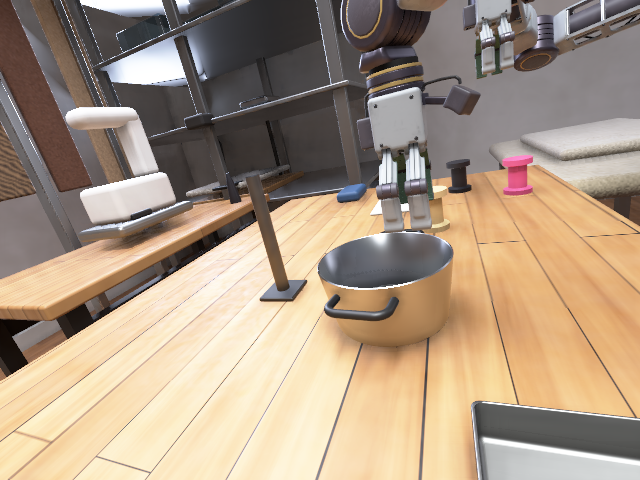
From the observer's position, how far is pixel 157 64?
8.152 ft

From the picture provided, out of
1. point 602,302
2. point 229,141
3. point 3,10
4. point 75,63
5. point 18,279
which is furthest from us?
point 229,141

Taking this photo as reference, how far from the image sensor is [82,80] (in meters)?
2.17

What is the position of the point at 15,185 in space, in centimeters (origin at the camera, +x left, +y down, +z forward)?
(174.0, -31.1, 179.0)

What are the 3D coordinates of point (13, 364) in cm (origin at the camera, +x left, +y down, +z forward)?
(123.0, 50.0, 125.8)

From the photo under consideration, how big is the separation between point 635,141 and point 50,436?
6.008ft

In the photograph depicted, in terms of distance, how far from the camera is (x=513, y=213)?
71.5 centimetres

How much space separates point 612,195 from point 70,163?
281.4cm

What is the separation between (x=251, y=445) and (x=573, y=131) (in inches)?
82.69

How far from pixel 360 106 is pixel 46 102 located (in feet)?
7.75

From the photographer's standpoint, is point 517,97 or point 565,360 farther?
point 517,97

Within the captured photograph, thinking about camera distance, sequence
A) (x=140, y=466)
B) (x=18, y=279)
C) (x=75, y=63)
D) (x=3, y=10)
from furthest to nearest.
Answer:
(x=75, y=63) → (x=3, y=10) → (x=18, y=279) → (x=140, y=466)

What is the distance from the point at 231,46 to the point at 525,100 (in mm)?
2389

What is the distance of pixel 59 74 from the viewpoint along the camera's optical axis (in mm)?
2650

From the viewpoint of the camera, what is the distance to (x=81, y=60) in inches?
84.72

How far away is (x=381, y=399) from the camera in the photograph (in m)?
0.32

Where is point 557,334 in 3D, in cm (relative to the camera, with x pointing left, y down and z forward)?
(-26.3, 10.5, 34.7)

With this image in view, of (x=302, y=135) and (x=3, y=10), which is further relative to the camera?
(x=302, y=135)

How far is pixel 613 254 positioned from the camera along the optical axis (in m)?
0.47

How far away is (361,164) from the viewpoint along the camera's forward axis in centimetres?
295.0

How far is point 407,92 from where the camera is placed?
1.071 ft

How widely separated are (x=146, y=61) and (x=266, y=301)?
2611mm

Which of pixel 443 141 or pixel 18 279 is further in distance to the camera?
pixel 443 141
